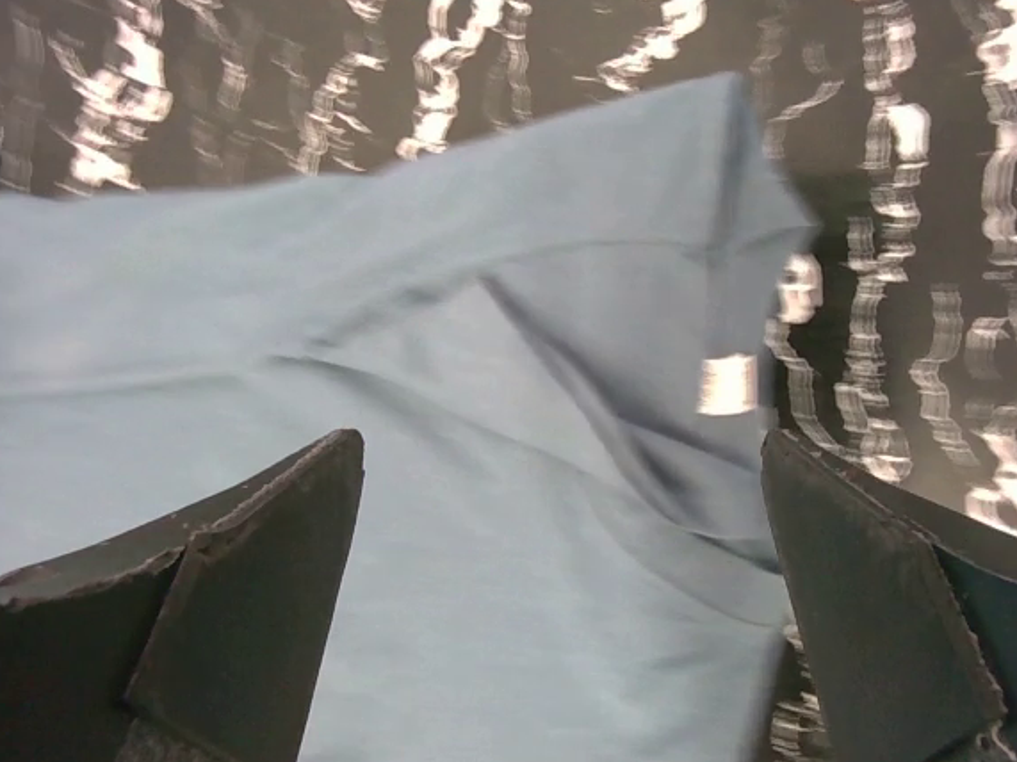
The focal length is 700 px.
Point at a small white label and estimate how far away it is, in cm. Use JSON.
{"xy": [725, 383], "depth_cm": 33.3}
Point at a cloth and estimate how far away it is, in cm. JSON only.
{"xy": [437, 508], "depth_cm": 35.8}
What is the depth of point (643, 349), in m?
0.343
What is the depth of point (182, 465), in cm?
39.1
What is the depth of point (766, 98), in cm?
34.2
